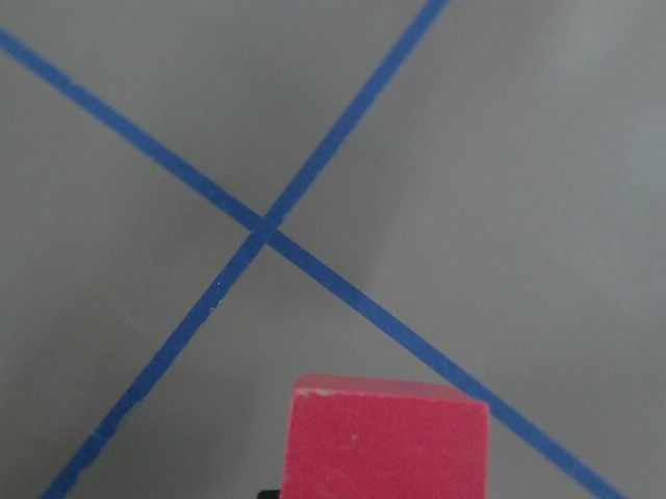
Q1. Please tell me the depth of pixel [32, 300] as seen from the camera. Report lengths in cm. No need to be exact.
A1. Roughly 26 centimeters.

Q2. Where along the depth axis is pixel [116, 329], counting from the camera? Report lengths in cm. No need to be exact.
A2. 26 centimeters, roughly.

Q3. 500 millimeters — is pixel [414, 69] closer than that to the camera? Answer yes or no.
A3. yes

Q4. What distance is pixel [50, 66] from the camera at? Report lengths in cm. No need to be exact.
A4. It's 27 centimeters away.

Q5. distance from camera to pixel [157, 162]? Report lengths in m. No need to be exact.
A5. 0.27 meters, roughly.

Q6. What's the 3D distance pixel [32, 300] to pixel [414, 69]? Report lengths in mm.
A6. Approximately 248 millimeters.

